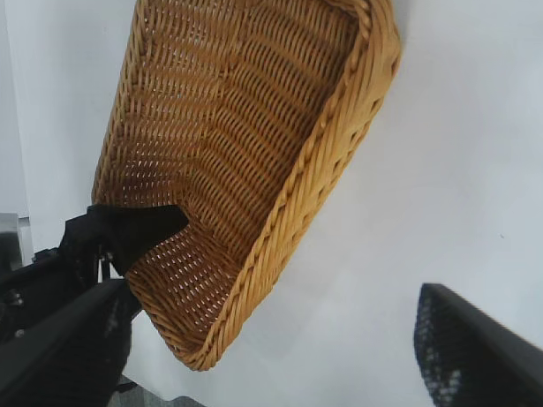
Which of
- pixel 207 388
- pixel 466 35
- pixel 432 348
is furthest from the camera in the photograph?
pixel 207 388

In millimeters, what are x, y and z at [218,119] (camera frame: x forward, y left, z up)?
(379, 44, 71)

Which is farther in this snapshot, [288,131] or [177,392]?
[177,392]

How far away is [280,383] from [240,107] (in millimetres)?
224

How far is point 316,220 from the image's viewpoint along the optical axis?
1.073ft

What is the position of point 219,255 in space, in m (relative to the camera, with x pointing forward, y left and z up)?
(0.382, 0.044, -0.044)

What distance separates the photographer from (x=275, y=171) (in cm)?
34.4

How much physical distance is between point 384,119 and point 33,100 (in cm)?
51.5

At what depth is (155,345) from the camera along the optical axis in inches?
19.00

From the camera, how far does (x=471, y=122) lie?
0.827 feet

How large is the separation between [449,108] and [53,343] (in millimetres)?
238

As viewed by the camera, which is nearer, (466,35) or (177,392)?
(466,35)

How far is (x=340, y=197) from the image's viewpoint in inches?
12.30

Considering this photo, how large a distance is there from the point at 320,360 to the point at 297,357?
2.2 centimetres

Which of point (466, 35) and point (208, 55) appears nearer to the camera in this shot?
point (466, 35)

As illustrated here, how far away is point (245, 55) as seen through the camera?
0.35 metres

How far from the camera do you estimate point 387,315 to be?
0.981 feet

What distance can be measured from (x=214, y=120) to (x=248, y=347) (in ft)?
0.64

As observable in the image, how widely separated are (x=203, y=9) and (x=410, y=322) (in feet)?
0.86

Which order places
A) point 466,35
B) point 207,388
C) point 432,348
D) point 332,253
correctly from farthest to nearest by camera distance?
1. point 207,388
2. point 332,253
3. point 466,35
4. point 432,348

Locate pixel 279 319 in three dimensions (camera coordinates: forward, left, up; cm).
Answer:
(36.1, -0.6, -9.2)

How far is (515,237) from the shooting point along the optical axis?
245 mm

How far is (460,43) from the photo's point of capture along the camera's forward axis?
25.2cm
